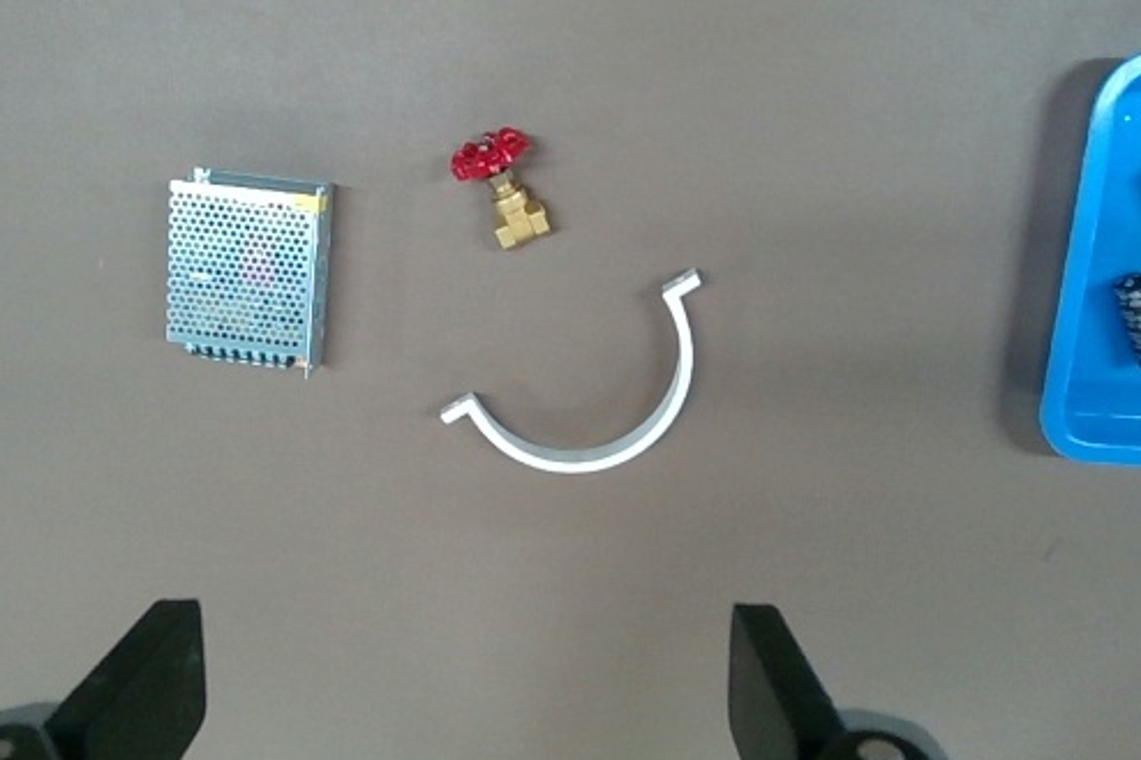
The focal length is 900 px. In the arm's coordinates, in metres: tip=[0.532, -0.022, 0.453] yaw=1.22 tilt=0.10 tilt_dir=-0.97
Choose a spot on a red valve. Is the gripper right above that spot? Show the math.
Red valve: pixel (486, 155)
Where the gripper would land: (546, 291)
Error right in the picture: about -0.036 m
Error up in the picture: about 0.093 m
Picture right, in the arm's axes = (cos(yaw), sin(yaw)) = (cos(1.22), sin(1.22)) = (0.344, 0.939)
Picture up, in the arm's axes = (-sin(yaw), cos(yaw)) = (-0.939, 0.344)
Move = error right * picture right + error up * picture up = -0.036 * (0.344, 0.939) + 0.093 * (-0.939, 0.344) = (-0.100, -0.002) m
New position = tip + move = (0.532, -0.022) + (-0.100, -0.002) = (0.432, -0.024) m
Distance to move = sqrt((-0.100)^2 + (-0.002)^2) = 0.100 m
Lined up (within 0.02 m)? 0.100 >= 0.02, so no
